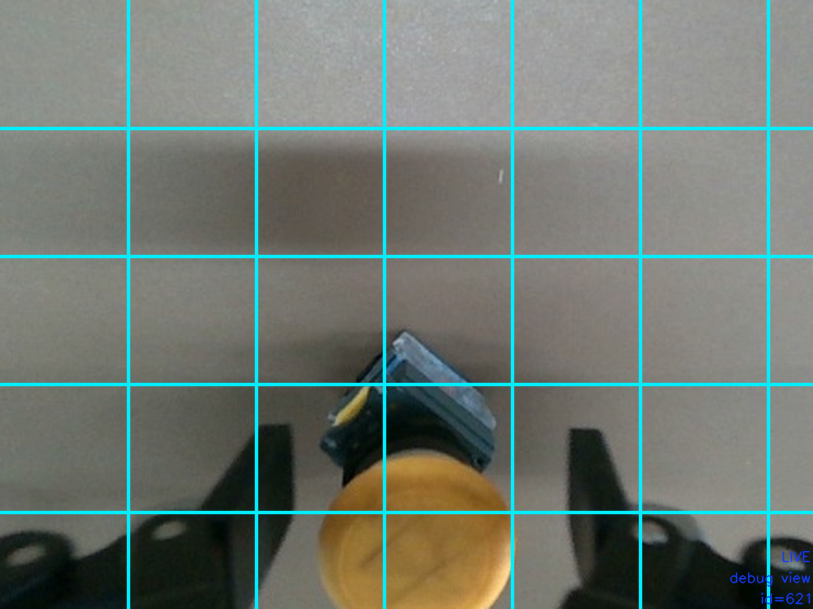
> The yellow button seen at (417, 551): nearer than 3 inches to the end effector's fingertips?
Yes
